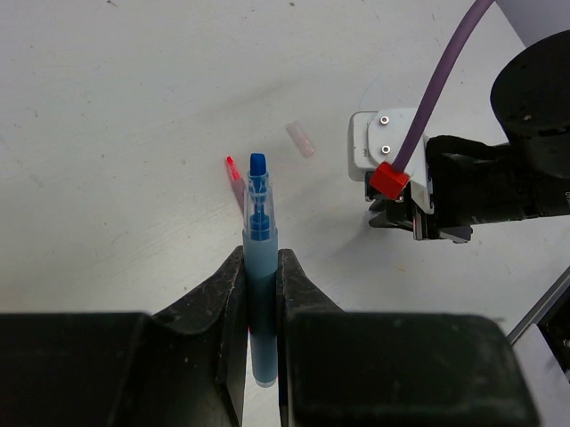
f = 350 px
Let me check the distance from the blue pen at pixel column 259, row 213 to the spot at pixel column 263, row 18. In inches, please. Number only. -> 15
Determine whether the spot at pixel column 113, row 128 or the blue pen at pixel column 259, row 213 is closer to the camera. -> blue pen at pixel column 259, row 213
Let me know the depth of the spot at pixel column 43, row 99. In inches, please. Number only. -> 12
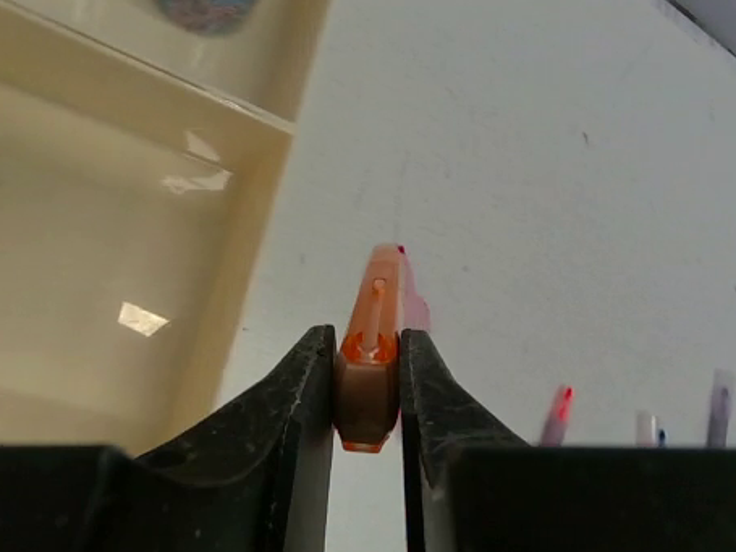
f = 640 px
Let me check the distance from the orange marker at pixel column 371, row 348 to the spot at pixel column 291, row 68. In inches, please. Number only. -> 10
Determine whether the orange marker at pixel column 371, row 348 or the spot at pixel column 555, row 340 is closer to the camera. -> orange marker at pixel column 371, row 348
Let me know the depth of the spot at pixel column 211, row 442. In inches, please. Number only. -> 3
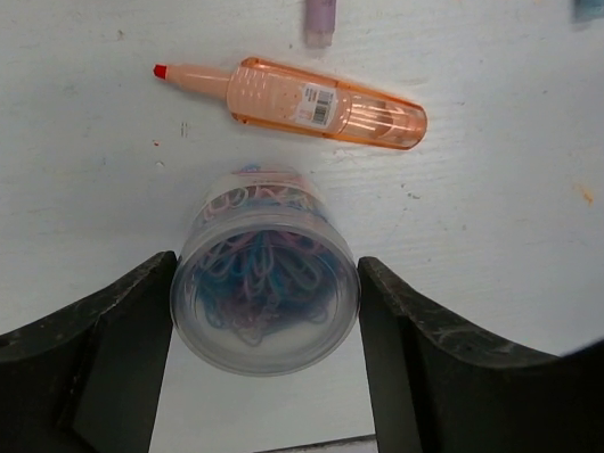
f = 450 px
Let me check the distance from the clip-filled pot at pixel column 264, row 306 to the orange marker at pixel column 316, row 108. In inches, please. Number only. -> 3
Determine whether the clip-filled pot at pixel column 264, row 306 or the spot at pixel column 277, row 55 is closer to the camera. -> clip-filled pot at pixel column 264, row 306
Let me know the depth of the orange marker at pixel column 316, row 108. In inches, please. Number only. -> 7
